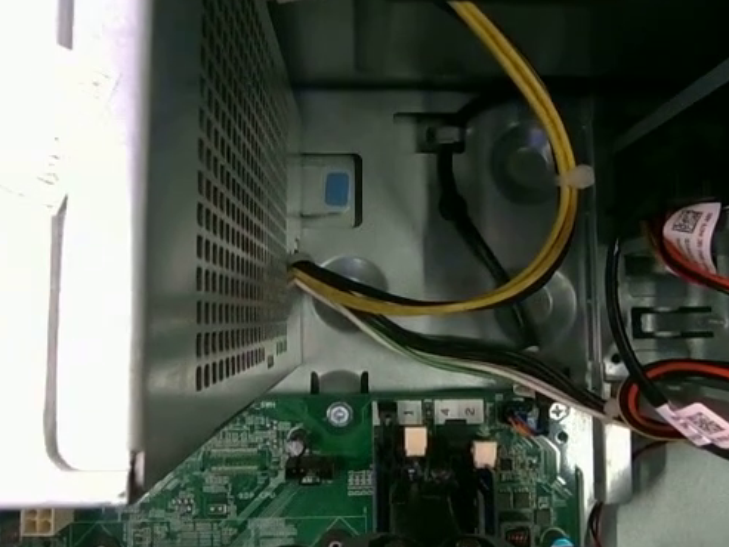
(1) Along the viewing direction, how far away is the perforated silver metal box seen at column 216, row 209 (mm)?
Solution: The depth is 86mm.
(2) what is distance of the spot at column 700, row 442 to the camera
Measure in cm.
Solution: Roughly 13.3cm.
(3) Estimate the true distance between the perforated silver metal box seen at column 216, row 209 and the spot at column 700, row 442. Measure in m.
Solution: They're about 0.120m apart.
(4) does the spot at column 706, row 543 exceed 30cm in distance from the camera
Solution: no
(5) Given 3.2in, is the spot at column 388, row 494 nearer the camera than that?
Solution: no
